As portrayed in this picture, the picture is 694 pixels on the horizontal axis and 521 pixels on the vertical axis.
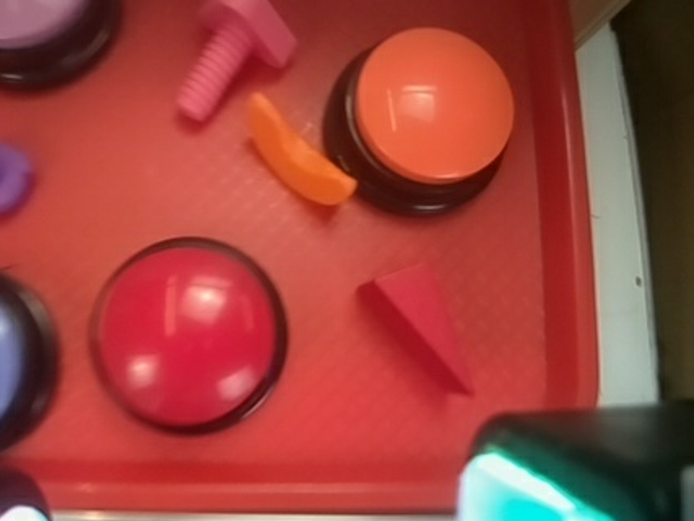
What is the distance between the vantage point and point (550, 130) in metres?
0.28

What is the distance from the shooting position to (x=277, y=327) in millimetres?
230

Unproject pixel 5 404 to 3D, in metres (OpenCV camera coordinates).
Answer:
(-0.139, 0.059, 0.196)

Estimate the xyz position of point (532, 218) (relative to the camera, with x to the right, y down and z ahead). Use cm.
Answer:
(9.1, -2.1, 27.9)

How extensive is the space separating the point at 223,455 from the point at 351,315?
8.7cm

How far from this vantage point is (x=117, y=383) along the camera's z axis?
0.20 m

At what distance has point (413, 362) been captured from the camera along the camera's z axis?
0.25 metres

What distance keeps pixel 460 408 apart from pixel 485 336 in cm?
3.6

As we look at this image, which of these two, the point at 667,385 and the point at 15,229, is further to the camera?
the point at 667,385

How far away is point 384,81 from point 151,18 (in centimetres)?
12.3

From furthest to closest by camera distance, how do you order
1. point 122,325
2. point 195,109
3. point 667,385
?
point 667,385 > point 195,109 > point 122,325

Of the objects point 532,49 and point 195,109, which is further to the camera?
point 532,49

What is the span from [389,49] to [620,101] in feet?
0.47

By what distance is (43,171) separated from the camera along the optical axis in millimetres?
239

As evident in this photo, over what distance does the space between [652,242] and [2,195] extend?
322mm

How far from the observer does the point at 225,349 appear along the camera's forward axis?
0.21 metres

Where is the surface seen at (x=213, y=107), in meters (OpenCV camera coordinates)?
(-0.063, -0.074, 0.258)

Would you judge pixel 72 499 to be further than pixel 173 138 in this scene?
No

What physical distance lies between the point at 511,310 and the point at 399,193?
0.08m

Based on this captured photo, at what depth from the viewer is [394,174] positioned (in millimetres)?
242

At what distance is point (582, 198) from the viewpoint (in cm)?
27.0

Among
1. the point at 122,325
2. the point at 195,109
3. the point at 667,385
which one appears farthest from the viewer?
the point at 667,385

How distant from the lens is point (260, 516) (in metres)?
0.22
